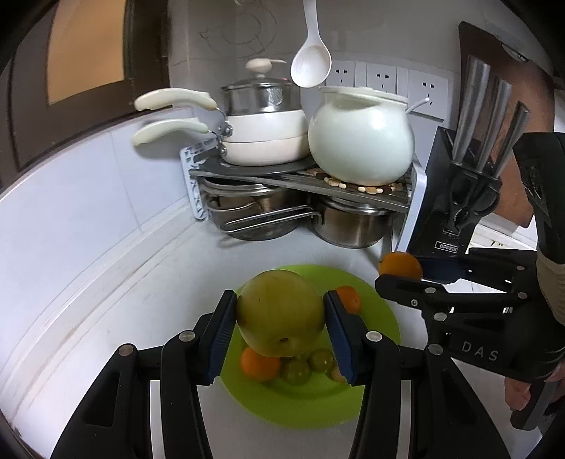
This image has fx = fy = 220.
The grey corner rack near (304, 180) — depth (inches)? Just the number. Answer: 11.8
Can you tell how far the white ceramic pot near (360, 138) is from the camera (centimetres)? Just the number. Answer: 22.1
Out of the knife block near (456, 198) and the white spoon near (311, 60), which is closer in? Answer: knife block
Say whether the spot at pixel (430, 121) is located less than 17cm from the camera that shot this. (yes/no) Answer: No.
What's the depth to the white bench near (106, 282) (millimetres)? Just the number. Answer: 279
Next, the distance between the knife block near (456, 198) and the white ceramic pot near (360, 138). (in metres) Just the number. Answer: 0.148
